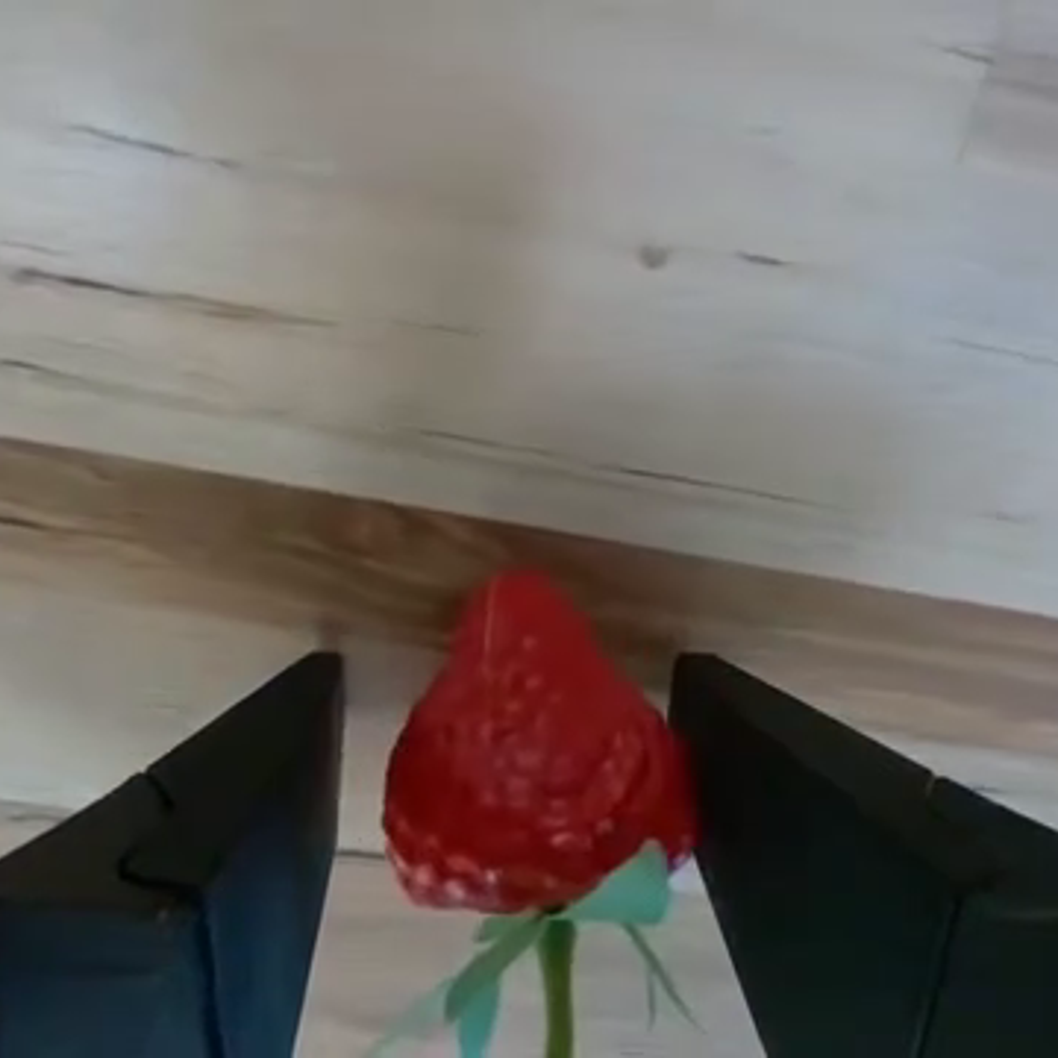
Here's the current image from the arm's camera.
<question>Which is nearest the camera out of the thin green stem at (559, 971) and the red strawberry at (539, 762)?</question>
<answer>red strawberry</answer>
